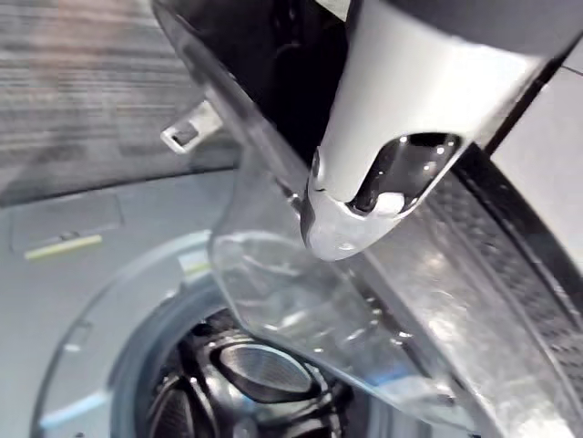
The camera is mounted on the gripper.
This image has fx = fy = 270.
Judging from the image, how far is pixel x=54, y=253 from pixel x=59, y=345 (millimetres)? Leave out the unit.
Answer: 120
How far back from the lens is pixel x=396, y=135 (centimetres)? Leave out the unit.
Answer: 5.3
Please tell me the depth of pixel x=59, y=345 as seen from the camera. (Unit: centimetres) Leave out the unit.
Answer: 28.7
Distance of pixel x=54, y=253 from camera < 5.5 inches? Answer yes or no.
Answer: no
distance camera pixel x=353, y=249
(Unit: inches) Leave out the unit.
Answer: 3.6
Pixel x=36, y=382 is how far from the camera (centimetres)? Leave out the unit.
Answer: 26.1
